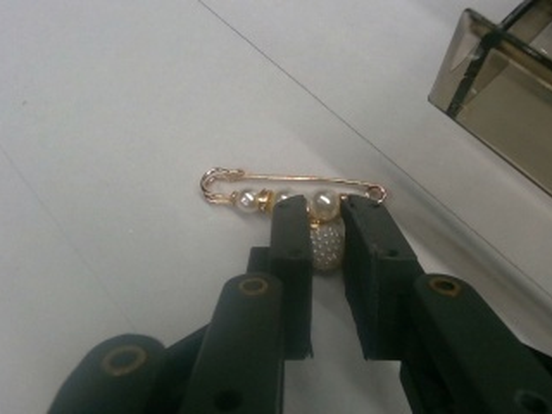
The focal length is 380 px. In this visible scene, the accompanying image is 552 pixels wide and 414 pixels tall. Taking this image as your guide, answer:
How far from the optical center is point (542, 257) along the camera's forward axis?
0.104 metres

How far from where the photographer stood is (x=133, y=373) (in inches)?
2.10

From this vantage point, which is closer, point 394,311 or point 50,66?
point 394,311

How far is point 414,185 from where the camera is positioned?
0.115 m

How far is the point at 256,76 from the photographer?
13.4 centimetres

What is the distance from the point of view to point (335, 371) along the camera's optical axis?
101mm

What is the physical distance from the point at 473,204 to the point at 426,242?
0.063ft

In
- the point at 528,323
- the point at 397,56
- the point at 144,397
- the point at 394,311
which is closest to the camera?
the point at 144,397

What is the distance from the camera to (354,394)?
9.9 cm

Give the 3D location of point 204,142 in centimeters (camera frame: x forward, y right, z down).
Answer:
(12.8, -2.4, -2.2)

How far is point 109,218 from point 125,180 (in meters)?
0.013

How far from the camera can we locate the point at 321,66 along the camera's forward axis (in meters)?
0.133

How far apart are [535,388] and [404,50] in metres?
0.117

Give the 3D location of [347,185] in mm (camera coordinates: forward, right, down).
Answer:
(117, 23, -7)

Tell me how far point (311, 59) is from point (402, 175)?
0.177ft

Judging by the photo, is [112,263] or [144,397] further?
[112,263]

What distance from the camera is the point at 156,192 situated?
124 mm
